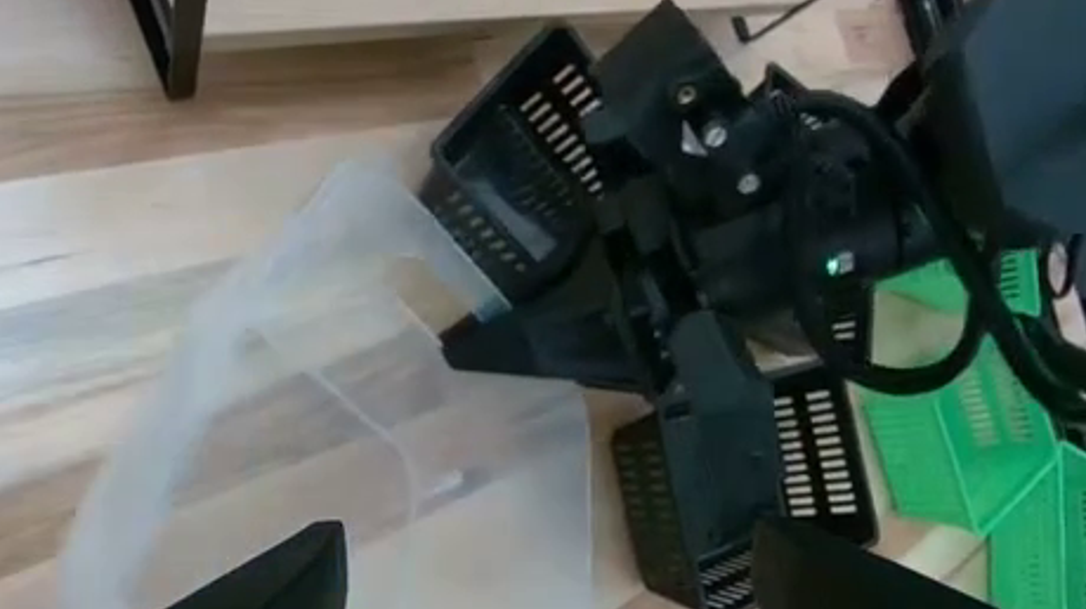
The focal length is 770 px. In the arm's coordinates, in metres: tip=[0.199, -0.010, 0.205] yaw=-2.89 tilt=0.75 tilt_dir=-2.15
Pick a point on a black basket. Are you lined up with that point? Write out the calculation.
Black basket: at (511, 187)
Spot straight below the gripper: (180, 535)
Gap right in the picture ≈ 0.157 m
Gap up in the picture ≈ 0.177 m
Picture right, in the arm's axes = (cos(yaw), sin(yaw)) = (cos(-2.89), sin(-2.89)) = (-0.969, -0.249)
Picture up, in the arm's axes = (-sin(yaw), cos(yaw)) = (0.249, -0.969)
Move = gap right × picture right + gap up × picture up = 0.157 × (-0.969, -0.249) + 0.177 × (0.249, -0.969) = (-0.108, -0.211) m
New position = tip + move = (0.199, -0.010) + (-0.108, -0.211) = (0.091, -0.221) m
Distance to move = √((-0.108)² + (-0.211)²) = 0.237 m
Lined up (within 0.02 m)? 0.237 ≥ 0.02, so no
